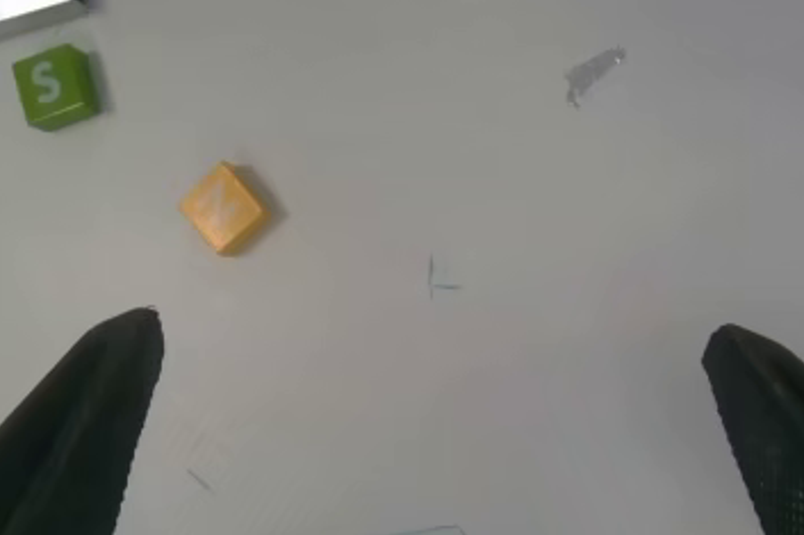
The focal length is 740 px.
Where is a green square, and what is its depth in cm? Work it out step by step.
Pixel: (53, 73)
Edges: (46, 50), (67, 124)
Size in pixels = sqrt((67 - 46)**2 + (124 - 50)**2) = 77 px
Actual size ~ 3.3 cm
Depth = focal length * actual size / size in pixels = 740 * 3.3 / 77 = 31.7 cm
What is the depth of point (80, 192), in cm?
35.0
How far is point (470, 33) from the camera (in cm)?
31.3
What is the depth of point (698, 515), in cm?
31.5
